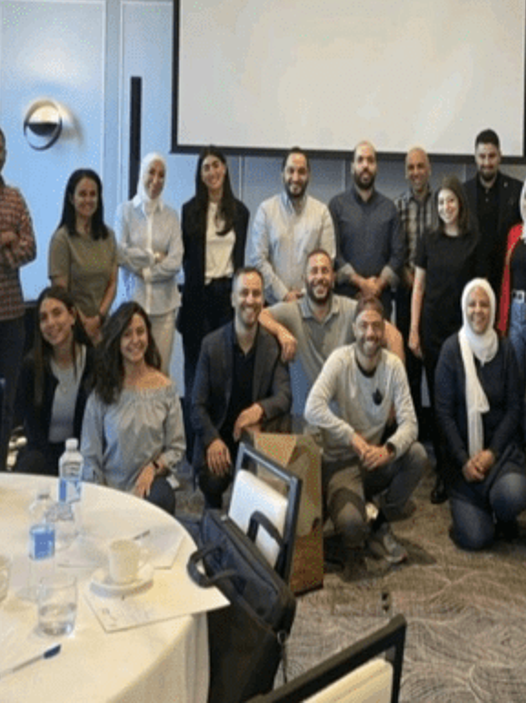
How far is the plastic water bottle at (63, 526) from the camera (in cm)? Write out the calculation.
Endpoints: (62, 501), (62, 551)
Actual size ≈ 10.9 cm
Size in the image = 551 − 501 = 50 px
Focal length ≈ 900 px
Distance = focal length × actual size / size in the image = 900 × 10.9 / 50 = 196.2 cm
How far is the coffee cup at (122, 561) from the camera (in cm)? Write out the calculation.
Endpoints: (124, 538), (124, 584)
Actual size ≈ 8.6 cm
Size in the image = 584 − 538 = 46 px
Distance = focal length × actual size / size in the image = 900 × 8.6 / 46 = 168.3 cm
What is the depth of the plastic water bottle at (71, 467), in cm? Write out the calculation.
Endpoints: (71, 438), (69, 503)
Actual size ≈ 16.3 cm
Size in the image = √((71 − 69)² + (503 − 438)²) = 65 px
Distance = focal length × actual size / size in the image = 900 × 16.3 / 65 = 225.7 cm
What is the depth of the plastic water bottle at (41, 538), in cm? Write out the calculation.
Endpoints: (39, 492), (35, 599)
Actual size ≈ 20.8 cm
Size in the image = √((39 − 35)² + (599 − 492)²) = 107 px
Distance = focal length × actual size / size in the image = 900 × 20.8 / 107 = 175.0 cm
